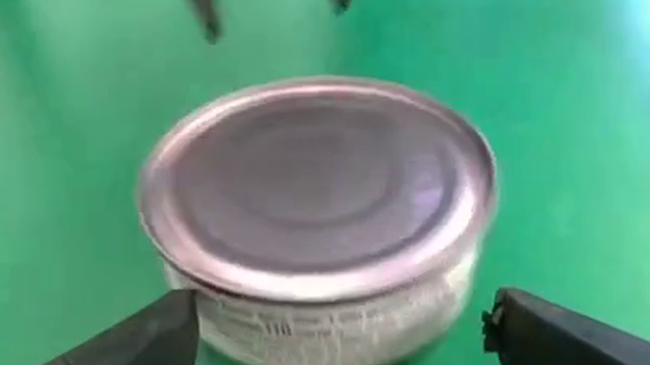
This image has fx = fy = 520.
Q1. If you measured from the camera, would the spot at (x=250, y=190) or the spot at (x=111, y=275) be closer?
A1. Going with the spot at (x=250, y=190).

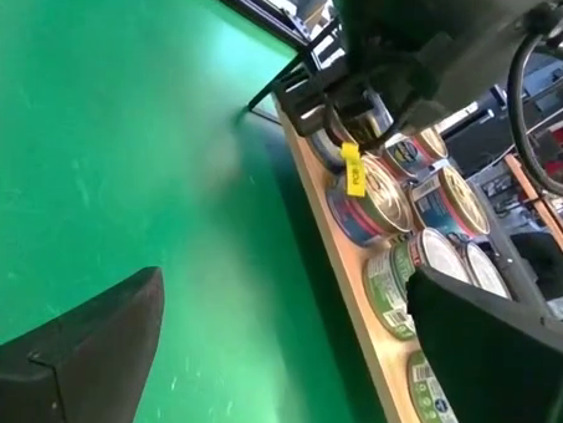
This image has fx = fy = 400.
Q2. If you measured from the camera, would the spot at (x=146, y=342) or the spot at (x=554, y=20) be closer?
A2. Going with the spot at (x=146, y=342).

